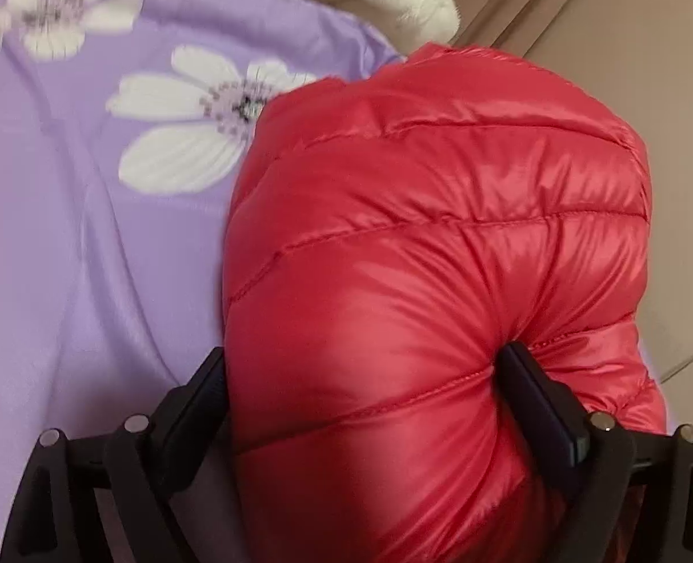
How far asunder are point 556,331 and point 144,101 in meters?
0.279

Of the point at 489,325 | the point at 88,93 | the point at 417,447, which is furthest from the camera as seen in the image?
the point at 88,93

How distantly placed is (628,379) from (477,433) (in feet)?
0.223

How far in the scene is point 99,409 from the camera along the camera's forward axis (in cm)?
9.6

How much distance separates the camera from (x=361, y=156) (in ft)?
0.348

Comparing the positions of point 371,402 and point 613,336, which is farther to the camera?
point 613,336

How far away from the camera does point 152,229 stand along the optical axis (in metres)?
0.150

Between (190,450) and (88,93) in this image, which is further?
(88,93)

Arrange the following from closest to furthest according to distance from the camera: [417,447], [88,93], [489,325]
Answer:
[417,447] < [489,325] < [88,93]

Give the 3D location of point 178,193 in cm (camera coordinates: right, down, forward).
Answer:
(-9.2, -4.6, 17.2)

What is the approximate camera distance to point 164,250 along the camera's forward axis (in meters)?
0.148

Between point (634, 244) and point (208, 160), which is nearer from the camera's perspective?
point (634, 244)

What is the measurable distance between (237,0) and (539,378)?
42.5 cm

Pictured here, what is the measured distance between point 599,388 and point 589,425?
3.8 centimetres

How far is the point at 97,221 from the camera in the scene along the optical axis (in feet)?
0.443

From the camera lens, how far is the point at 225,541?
0.302ft

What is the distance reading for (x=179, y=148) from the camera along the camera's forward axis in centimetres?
19.1

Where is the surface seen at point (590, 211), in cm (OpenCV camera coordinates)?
(8.9, -2.4, 10.5)

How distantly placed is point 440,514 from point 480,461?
1.9cm

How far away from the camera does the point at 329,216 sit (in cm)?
10.1

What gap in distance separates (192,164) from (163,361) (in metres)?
0.124

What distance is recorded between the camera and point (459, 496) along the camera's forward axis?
7.5cm

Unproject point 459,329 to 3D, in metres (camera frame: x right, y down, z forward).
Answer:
(0.032, 0.014, 0.095)
